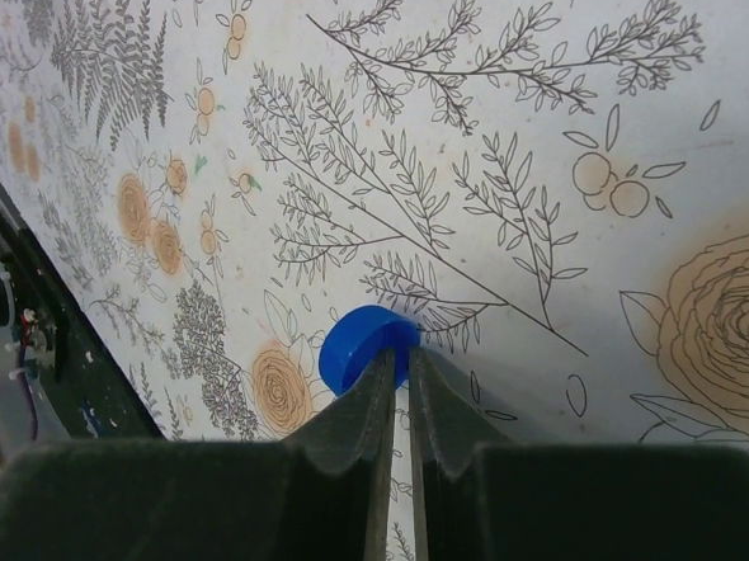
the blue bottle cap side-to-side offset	Left: 9 mm
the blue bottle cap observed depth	142 mm
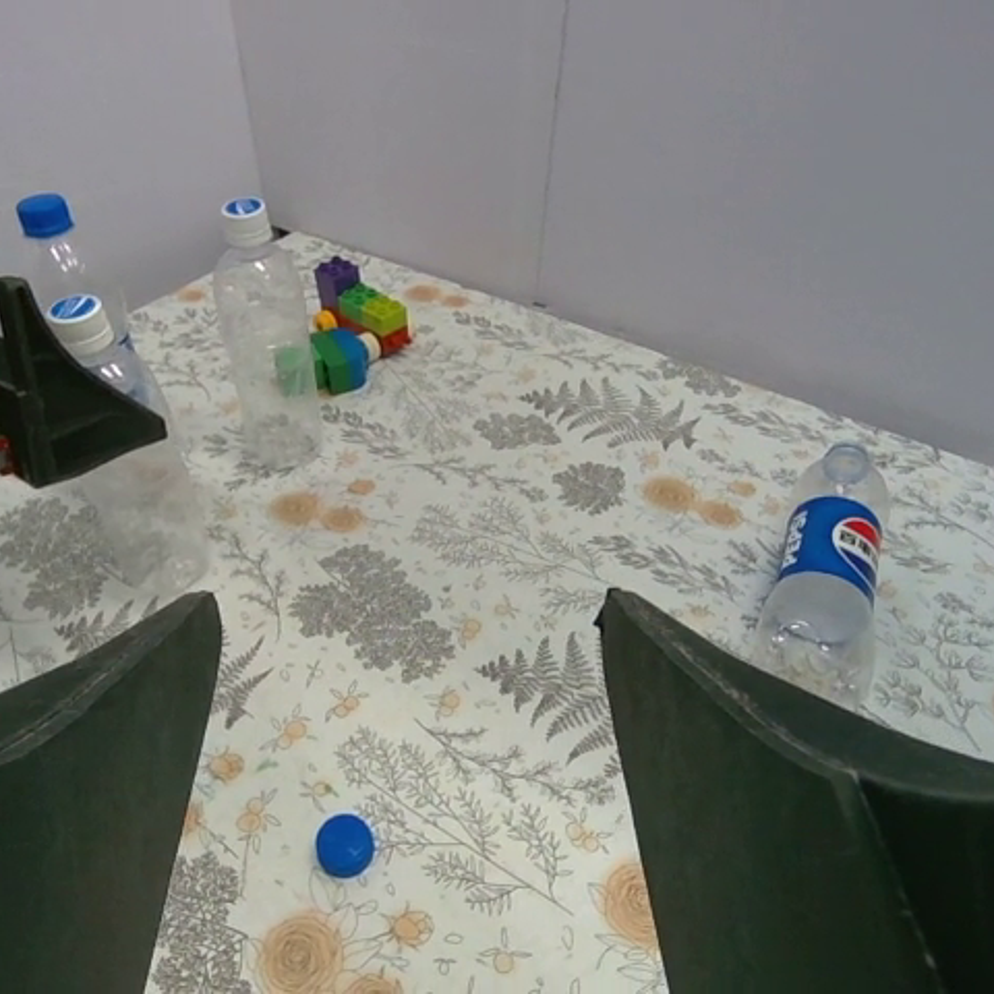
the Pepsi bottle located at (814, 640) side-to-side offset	Right: 241 mm
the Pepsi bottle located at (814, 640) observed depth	488 mm
